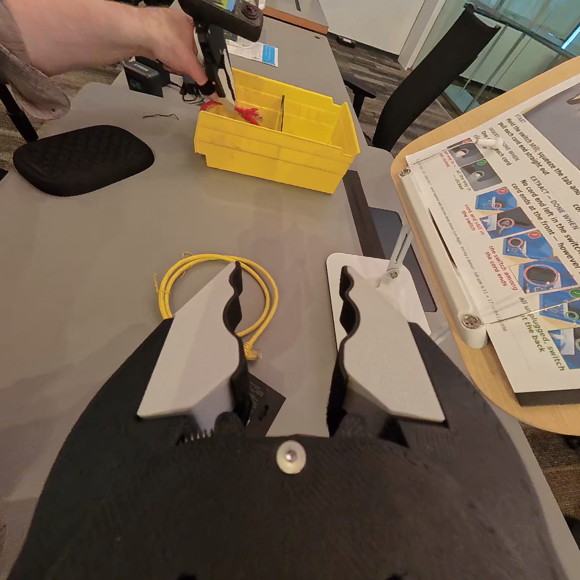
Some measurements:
Question: Which is farther away in this picture, the surface at 344,14 or the surface at 314,34?
Answer: surface at 344,14

Question: which is nearer, the surface at 258,523 or the surface at 296,349
Answer: surface at 258,523

Question: how far the surface at 314,34 from the surface at 344,14
Measure in millimetres. Just the number.
Answer: 3650

Question: Give me the depth of the surface at 55,116. Measure in millimetres. Just the number.
Answer: 394

Question: How far is the surface at 182,377 from me, looking through this camera? Measure in millimetres. Just the number.
Answer: 70

Question: Tell me the distance from the camera to the surface at 231,371. Measure in millimetres. Just the number.
Answer: 72

